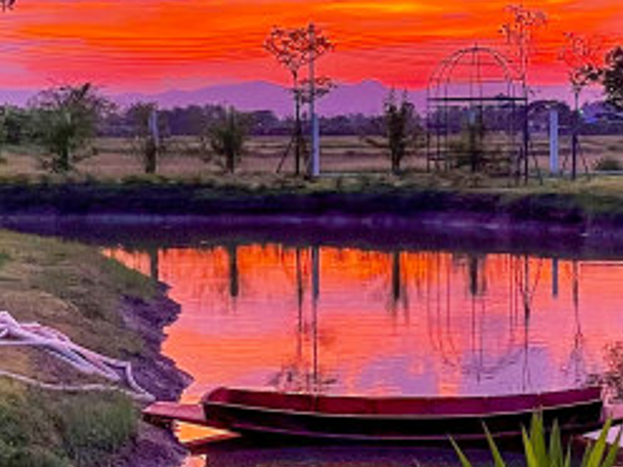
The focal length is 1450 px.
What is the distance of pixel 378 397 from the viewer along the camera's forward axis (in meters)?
10.4

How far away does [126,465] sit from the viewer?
31.0ft

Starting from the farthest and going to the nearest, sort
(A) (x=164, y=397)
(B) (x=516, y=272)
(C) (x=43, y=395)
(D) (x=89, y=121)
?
(D) (x=89, y=121)
(B) (x=516, y=272)
(A) (x=164, y=397)
(C) (x=43, y=395)

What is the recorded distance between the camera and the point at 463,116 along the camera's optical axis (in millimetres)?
33566

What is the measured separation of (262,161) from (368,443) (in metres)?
29.1

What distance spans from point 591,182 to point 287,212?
667 cm

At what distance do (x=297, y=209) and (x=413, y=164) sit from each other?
170 inches

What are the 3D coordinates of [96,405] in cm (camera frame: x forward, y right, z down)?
(1020, -143, 116)

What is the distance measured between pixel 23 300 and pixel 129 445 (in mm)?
4872

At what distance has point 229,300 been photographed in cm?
1895

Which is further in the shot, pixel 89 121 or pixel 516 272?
pixel 89 121

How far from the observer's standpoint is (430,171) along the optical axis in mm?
33335

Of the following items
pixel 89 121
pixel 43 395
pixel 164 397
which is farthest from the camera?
pixel 89 121

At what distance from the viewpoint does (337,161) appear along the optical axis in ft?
131

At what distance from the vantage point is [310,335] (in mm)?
15690

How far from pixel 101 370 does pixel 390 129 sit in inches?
890

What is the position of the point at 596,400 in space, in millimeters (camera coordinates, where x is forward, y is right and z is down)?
(9985, 1981, 1169)

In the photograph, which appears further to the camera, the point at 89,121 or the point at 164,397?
the point at 89,121

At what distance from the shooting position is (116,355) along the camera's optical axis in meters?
13.2

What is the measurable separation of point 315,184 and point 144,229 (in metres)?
4.12

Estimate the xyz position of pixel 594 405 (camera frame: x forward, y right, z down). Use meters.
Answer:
(9.93, 1.95, 1.20)

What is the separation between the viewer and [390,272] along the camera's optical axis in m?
21.8

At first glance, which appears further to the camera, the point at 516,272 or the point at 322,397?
the point at 516,272
